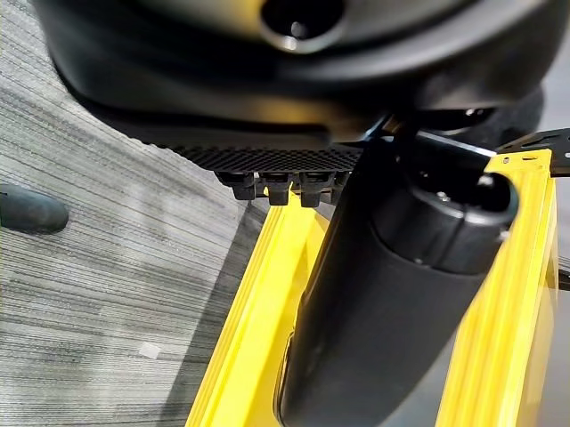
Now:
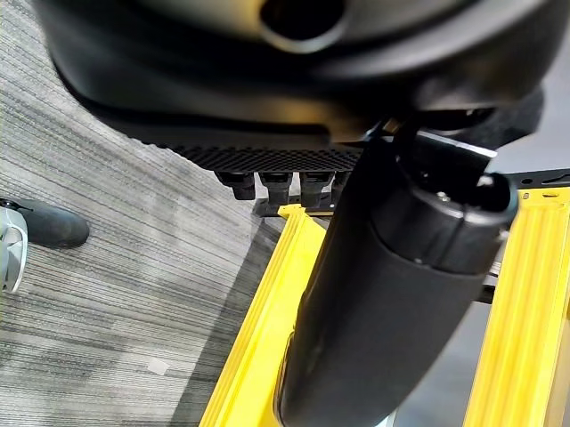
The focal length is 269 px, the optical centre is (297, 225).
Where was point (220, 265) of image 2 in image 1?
[207, 248]
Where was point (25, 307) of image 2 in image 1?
[7, 295]
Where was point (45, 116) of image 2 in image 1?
[14, 96]
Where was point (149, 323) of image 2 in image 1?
[137, 308]
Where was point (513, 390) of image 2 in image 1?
[494, 346]
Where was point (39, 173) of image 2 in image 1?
[11, 156]
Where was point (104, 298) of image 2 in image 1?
[89, 284]
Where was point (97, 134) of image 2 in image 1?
[70, 113]
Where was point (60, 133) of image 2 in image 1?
[30, 113]
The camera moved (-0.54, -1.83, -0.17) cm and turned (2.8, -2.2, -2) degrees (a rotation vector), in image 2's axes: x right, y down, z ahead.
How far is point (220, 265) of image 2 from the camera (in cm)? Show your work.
Match in image 1: (207, 248)
Lens distortion: small
With the camera's turn undone = (207, 248) rotated by (-2.8, 2.2, 2) degrees = (217, 258)
Shift in y = 258 - 265 = -7 px, too small to triangulate
Estimated depth ≈ 68.5 cm
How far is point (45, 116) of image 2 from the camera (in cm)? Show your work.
Match in image 1: (14, 96)
Lens distortion: too large to triangulate
Estimated depth ≈ 45.7 cm
